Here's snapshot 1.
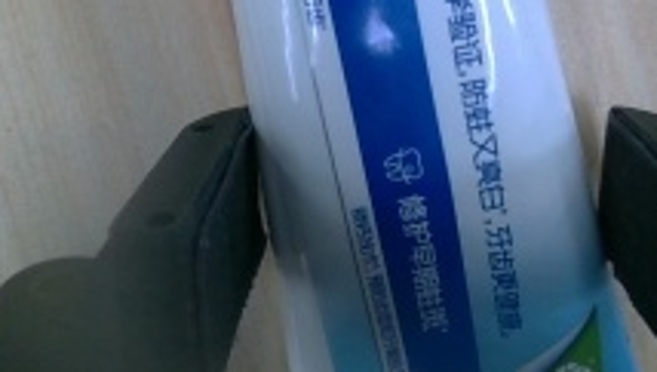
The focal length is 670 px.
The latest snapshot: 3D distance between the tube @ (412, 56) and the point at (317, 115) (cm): 1.3
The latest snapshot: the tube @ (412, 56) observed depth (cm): 7.3
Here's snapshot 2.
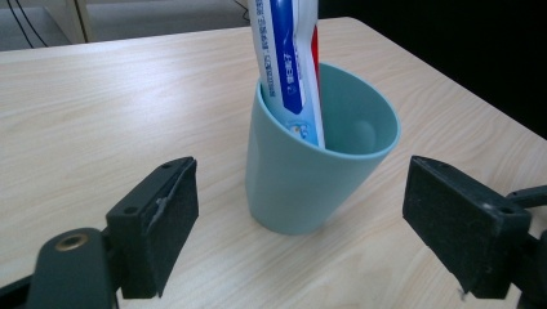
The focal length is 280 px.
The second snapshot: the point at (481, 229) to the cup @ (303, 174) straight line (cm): 8.8
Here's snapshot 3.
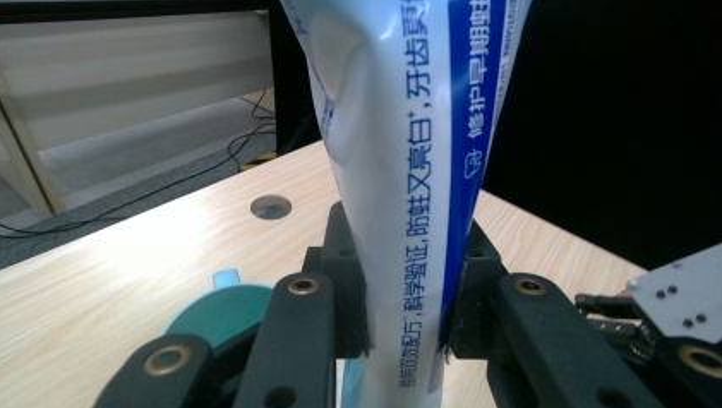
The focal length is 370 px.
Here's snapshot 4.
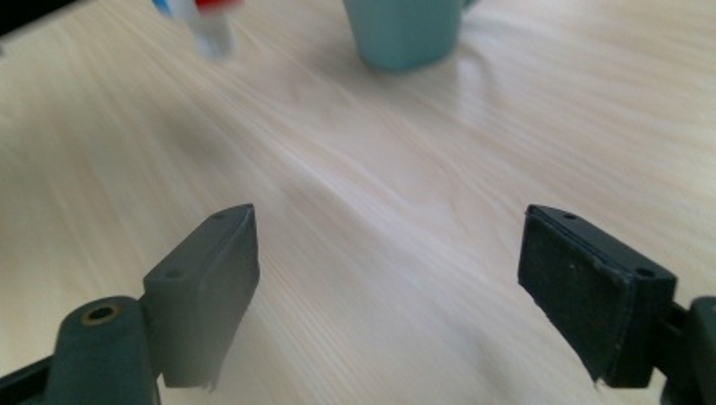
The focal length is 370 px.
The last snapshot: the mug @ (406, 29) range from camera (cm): 22.0
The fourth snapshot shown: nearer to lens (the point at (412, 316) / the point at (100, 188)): point at (412, 316)
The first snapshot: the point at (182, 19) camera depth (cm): 10.8
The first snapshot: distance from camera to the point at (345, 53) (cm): 7.3
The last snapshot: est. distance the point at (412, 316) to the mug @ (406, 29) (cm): 16.6
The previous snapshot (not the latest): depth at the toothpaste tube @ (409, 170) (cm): 6.3
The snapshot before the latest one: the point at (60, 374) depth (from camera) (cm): 27.1
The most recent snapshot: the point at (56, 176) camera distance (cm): 25.1
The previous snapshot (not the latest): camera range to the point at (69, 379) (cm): 26.9
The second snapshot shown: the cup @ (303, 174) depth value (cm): 14.7
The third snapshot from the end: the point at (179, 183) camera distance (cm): 8.3
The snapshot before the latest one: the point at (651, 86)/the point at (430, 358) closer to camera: point at (430, 358)
